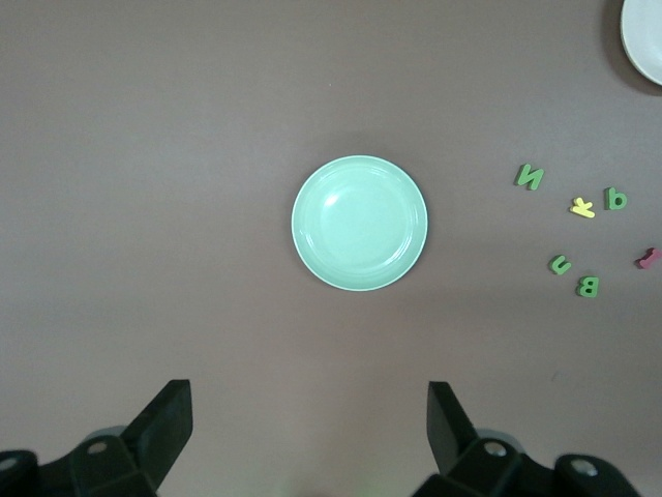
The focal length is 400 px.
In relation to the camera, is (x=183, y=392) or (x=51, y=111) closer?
(x=183, y=392)

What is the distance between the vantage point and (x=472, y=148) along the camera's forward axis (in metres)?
0.59

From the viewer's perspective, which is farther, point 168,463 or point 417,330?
point 417,330

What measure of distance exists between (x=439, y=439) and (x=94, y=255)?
2.191 feet

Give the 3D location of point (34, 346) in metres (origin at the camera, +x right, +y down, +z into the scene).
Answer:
(-0.511, 0.159, 0.677)

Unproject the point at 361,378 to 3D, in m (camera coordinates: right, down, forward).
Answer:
(0.044, 0.204, 0.652)

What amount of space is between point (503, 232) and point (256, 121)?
40.9 centimetres

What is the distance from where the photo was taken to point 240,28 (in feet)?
1.92

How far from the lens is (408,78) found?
58.1cm

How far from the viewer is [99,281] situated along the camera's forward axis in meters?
0.65

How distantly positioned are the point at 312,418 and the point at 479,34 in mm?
643

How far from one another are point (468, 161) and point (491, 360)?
0.32m

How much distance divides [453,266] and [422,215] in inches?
3.87

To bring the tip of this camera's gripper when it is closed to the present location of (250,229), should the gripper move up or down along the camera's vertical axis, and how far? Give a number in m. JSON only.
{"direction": "up", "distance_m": 0.099}

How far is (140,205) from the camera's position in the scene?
63.2 centimetres

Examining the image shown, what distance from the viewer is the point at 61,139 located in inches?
24.54

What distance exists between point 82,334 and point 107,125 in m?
0.35

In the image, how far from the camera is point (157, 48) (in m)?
0.59

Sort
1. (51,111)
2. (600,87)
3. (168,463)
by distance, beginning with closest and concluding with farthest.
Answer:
(168,463), (600,87), (51,111)

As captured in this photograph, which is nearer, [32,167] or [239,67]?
[239,67]

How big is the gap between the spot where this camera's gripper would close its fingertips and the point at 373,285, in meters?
0.45

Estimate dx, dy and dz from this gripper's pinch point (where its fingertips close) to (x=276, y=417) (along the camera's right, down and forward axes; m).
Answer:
(-0.086, 0.214, 0.506)

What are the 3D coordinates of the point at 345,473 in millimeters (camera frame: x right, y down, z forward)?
(20, 375, 678)

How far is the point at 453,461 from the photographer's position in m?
0.12

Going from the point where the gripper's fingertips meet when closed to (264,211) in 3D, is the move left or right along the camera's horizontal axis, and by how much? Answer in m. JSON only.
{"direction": "left", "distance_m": 0.098}

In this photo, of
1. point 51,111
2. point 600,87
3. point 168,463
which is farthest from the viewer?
point 51,111

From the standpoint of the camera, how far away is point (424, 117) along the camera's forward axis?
0.59 m
